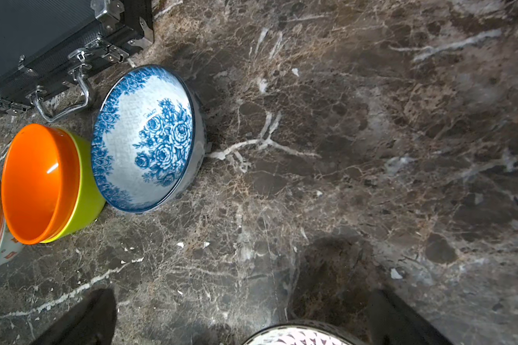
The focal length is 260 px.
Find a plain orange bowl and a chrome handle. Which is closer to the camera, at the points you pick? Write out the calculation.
Plain orange bowl: at (41, 161), depth ≈ 28.4 cm
Chrome handle: at (77, 73), depth ≈ 31.6 cm
Depths: 28.4 < 31.6
Closer: plain orange bowl
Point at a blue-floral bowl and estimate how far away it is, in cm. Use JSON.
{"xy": [150, 128], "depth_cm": 26.6}
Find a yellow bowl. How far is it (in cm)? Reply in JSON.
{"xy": [90, 202], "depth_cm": 26.3}
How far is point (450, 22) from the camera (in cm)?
17.6
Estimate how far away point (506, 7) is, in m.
0.164
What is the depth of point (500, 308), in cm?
14.8
